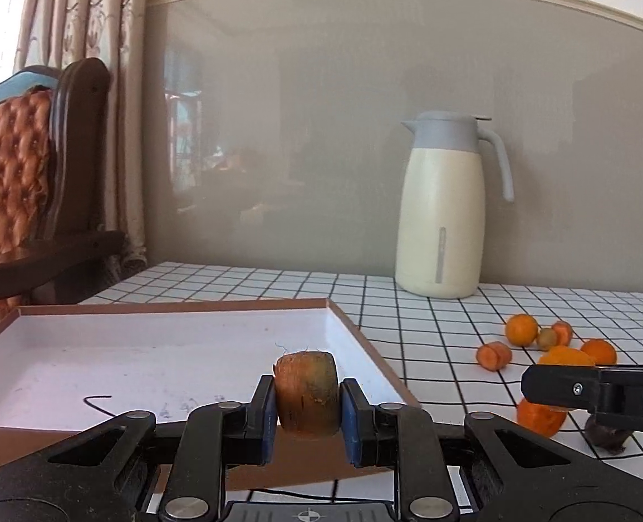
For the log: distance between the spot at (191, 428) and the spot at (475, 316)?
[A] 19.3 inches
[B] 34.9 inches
[A] 19.3 inches
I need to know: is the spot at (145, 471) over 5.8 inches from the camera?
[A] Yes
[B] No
[B] No
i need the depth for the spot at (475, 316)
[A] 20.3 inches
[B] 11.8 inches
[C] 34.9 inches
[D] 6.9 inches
[A] 20.3 inches
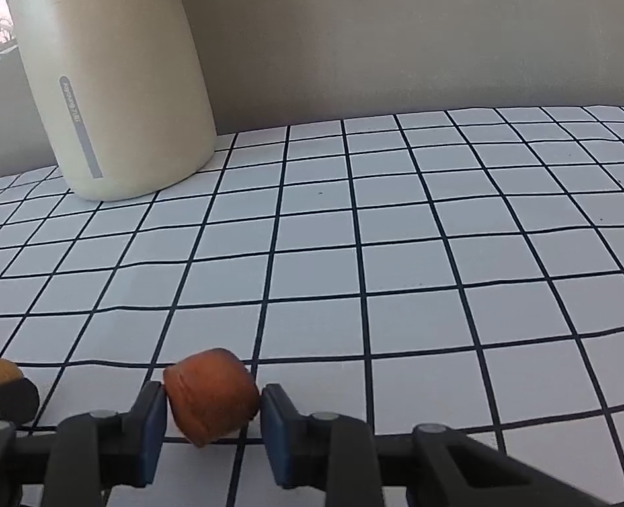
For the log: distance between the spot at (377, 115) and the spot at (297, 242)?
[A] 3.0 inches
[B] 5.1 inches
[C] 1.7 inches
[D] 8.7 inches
[D] 8.7 inches
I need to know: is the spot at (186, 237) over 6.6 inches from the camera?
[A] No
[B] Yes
[B] Yes
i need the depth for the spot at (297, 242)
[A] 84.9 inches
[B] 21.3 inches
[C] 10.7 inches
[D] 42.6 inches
[C] 10.7 inches
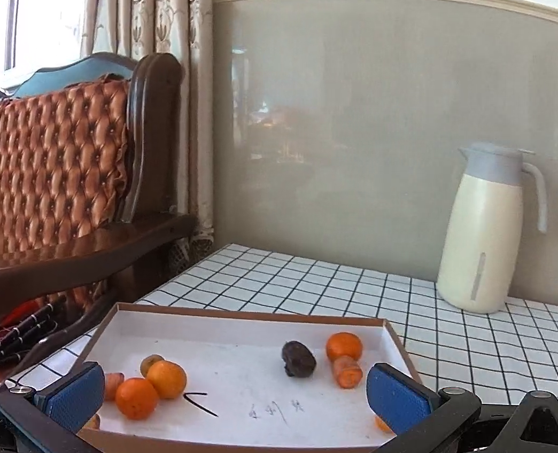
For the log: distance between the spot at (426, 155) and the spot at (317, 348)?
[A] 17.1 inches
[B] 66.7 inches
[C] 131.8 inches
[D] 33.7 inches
[A] 17.1 inches
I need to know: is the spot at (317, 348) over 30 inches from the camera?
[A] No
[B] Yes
[A] No
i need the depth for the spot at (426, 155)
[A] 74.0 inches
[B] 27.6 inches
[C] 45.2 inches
[B] 27.6 inches
